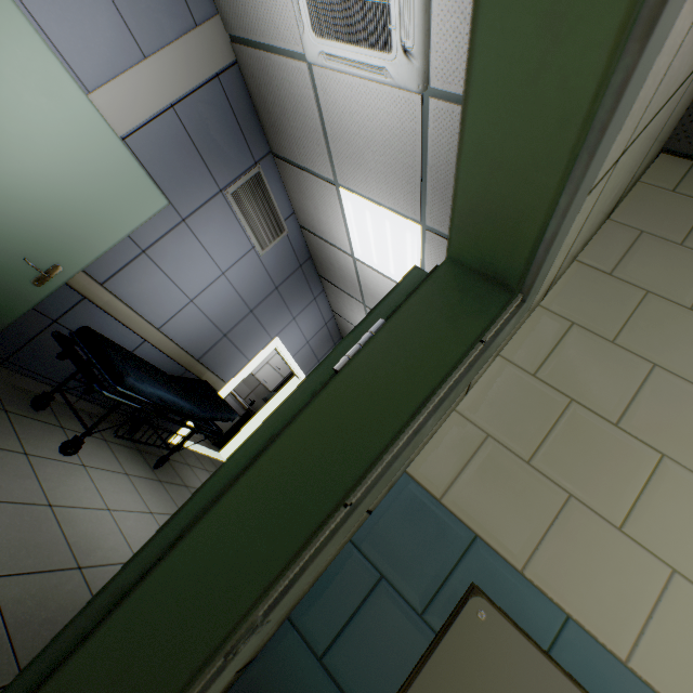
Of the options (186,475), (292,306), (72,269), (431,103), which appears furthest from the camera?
(292,306)

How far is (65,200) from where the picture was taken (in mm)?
2520

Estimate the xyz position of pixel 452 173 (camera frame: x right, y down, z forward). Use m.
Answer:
(0.69, -1.13, 2.27)

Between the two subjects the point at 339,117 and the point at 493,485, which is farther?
the point at 339,117

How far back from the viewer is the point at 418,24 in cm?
171

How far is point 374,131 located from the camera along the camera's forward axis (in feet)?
8.11

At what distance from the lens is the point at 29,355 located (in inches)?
122

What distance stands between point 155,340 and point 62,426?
1.17 meters

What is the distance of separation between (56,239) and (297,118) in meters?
2.13

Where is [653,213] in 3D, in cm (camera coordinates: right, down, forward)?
(117, -51, 133)

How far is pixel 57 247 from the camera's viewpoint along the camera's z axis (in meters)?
2.62

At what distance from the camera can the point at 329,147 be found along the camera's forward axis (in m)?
2.97

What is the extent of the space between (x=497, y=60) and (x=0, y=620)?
8.46 feet

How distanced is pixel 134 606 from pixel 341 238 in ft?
12.4

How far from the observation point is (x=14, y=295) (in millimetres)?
2584

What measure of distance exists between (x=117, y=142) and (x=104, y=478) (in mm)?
2721

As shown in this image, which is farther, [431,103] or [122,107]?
[122,107]

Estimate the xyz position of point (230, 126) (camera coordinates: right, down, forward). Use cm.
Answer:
(-110, -207, 326)

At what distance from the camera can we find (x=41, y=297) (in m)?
2.71

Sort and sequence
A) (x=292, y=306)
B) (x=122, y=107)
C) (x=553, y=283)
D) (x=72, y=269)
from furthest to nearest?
1. (x=292, y=306)
2. (x=72, y=269)
3. (x=122, y=107)
4. (x=553, y=283)

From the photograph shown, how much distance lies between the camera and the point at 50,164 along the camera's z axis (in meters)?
2.37

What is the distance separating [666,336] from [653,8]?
40.7 inches

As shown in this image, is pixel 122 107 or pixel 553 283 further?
pixel 122 107
